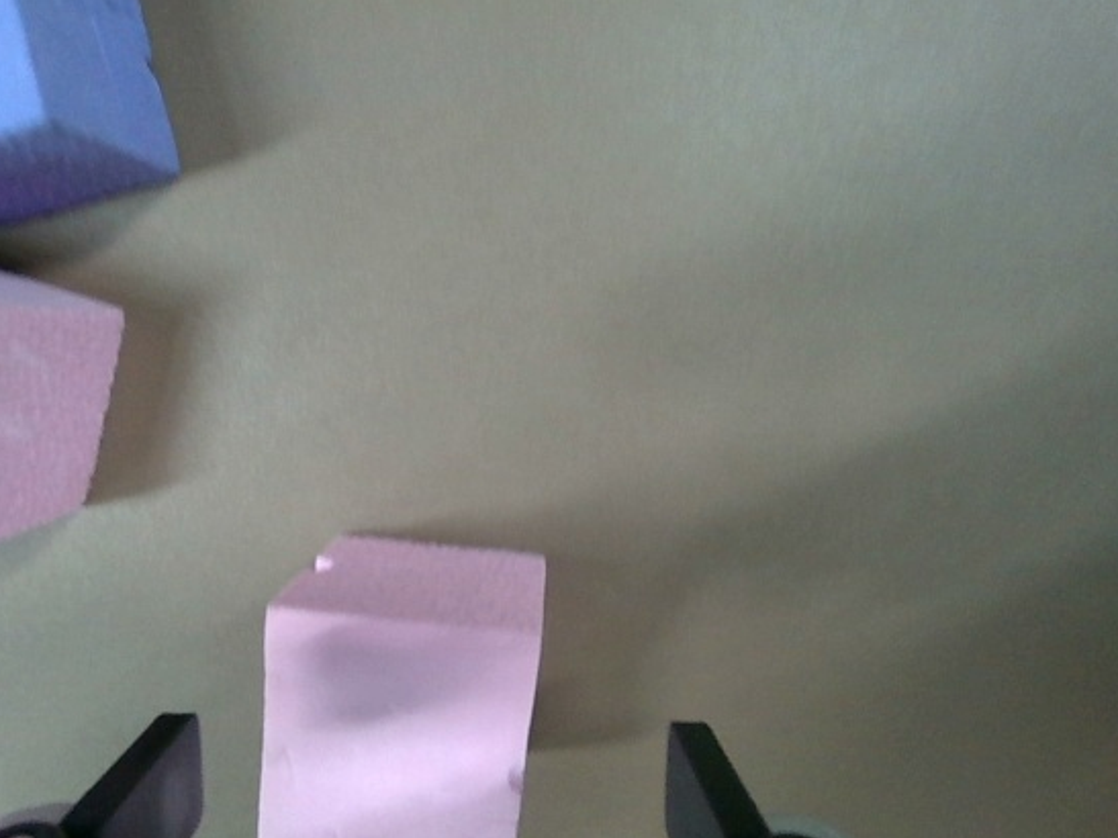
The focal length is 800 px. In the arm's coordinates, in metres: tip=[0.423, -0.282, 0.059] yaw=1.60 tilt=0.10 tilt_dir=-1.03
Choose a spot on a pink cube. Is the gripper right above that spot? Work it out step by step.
Pink cube: at (403, 710)
Going straight down, the gripper lands at: (438, 751)
Gap right in the picture ≈ -0.007 m
Gap up in the picture ≈ 0.009 m
Picture right, in the arm's axes = (cos(yaw), sin(yaw)) = (cos(1.60), sin(1.60)) = (-0.029, 1.000)
Picture up, in the arm's axes = (-sin(yaw), cos(yaw)) = (-1.000, -0.029)
Move = gap right × picture right + gap up × picture up = -0.007 × (-0.029, 1.000) + 0.009 × (-1.000, -0.029) = (-0.009, -0.007) m
New position = tip + move = (0.423, -0.282) + (-0.009, -0.007) = (0.414, -0.289) m
Length of the move = √((-0.009)² + (-0.007)²) = 0.011 m
Lined up (within 0.02 m)? 0.011 < 0.02, so yes
